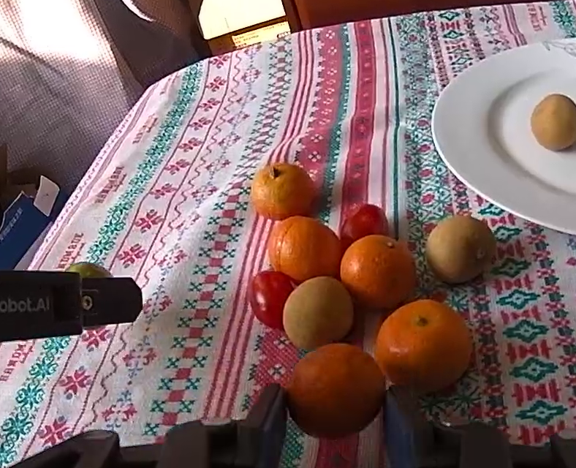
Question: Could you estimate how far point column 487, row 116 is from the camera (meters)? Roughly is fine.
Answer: 0.29 meters from the camera.

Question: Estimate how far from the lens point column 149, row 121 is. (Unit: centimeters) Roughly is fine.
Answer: 42 centimeters or so.

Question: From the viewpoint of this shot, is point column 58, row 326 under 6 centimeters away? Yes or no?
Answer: no

